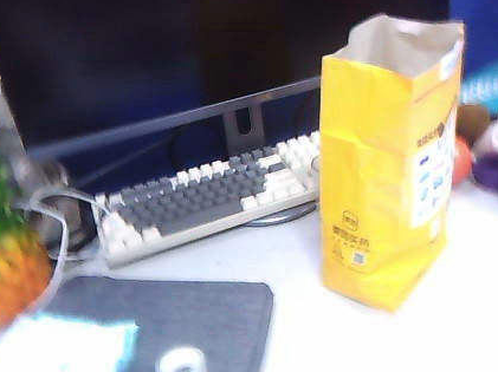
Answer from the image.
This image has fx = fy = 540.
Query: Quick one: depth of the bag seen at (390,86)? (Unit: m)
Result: It's roughly 0.454 metres from the lens.
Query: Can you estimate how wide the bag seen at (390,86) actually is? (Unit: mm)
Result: Around 133 millimetres, I'd say.
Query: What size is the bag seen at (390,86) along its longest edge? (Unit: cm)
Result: 30.7 centimetres end to end.
